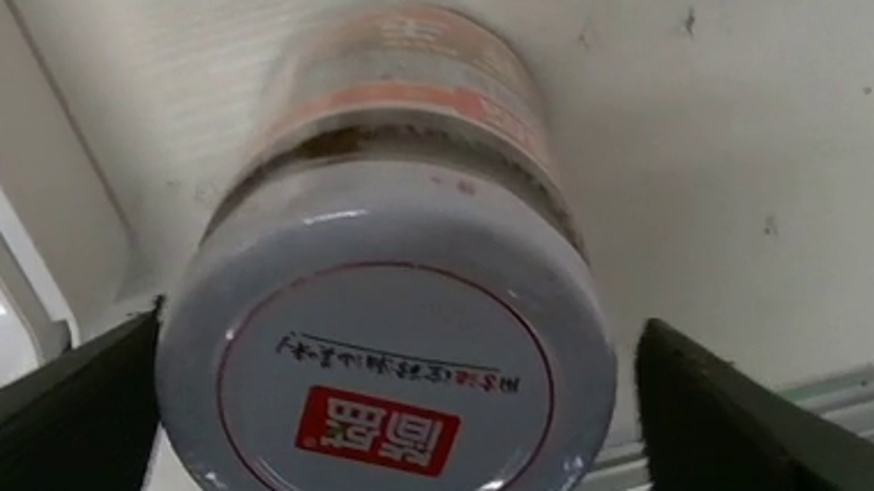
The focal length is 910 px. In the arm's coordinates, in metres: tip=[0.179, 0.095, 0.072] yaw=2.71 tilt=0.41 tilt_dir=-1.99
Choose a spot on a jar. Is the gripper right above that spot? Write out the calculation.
Jar: pixel (388, 369)
Where the gripper would land: (400, 340)
Offset right in the picture ≈ 0.000 m
Offset up in the picture ≈ 0.015 m, ignoring height (the point only appears below the landing spot because of the viewpoint)
Picture right, in the arm's axes = (cos(yaw), sin(yaw)) = (cos(2.71), sin(2.71)) = (-0.908, 0.418)
Picture up, in the arm's axes = (-sin(yaw), cos(yaw)) = (-0.418, -0.908)
Move = offset right × picture right + offset up × picture up = 0.000 × (-0.908, 0.418) + 0.015 × (-0.418, -0.908) = (-0.006, -0.014) m
Goal = tip + move = (0.179, 0.095) + (-0.006, -0.014) = (0.173, 0.081) m
Length of the move = √((-0.006)² + (-0.014)²) = 0.015 m
Lined up (within 0.02 m)? 0.015 < 0.02, so yes
